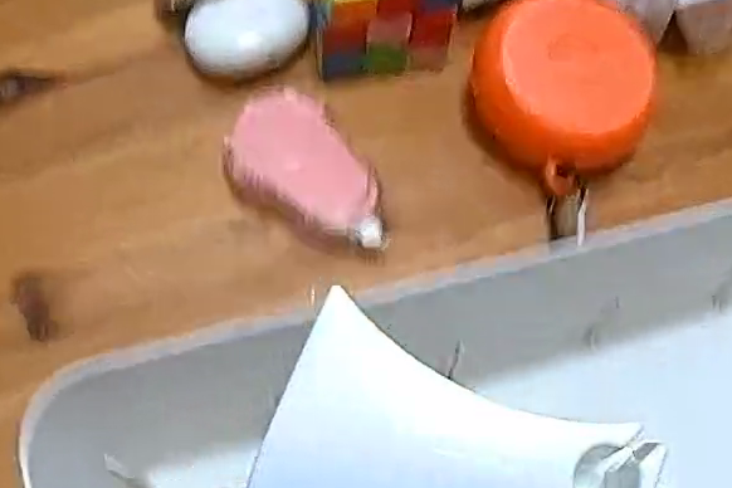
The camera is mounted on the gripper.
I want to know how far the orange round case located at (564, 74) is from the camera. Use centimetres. 27.9
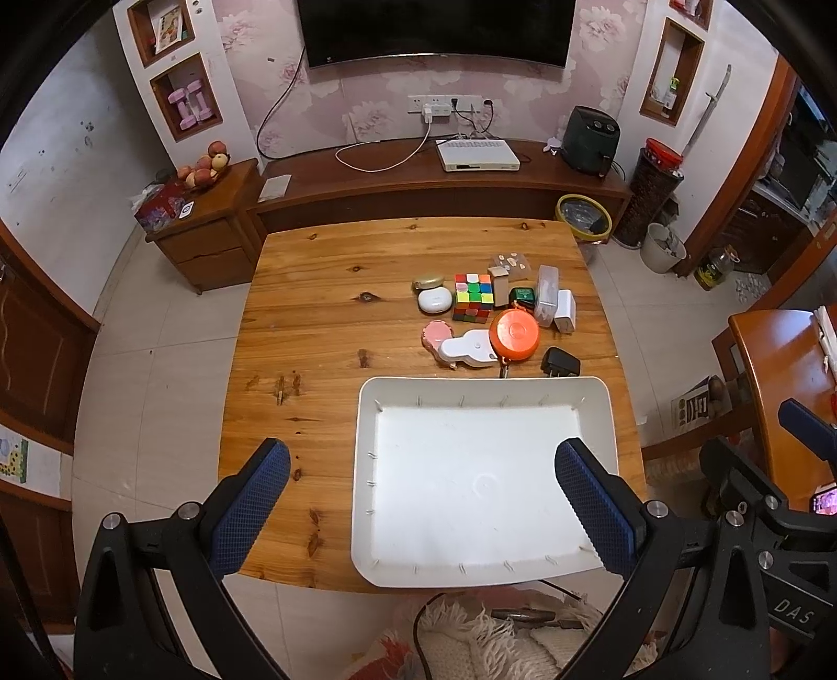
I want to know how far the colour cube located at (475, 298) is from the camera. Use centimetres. 45.0
